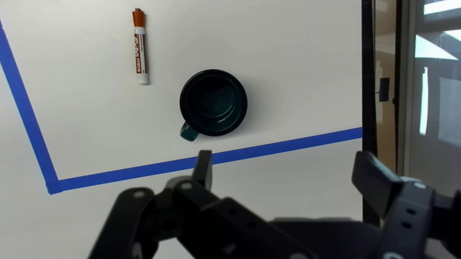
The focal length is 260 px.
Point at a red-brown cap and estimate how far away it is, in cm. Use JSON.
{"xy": [138, 18], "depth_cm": 42.7}
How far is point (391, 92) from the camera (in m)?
1.323
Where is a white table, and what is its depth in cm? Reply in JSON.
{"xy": [306, 72], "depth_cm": 49.5}
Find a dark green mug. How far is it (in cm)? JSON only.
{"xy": [213, 103], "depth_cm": 48.1}
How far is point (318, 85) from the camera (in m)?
0.504
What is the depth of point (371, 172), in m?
0.138
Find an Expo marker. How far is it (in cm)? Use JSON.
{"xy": [140, 50], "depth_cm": 43.9}
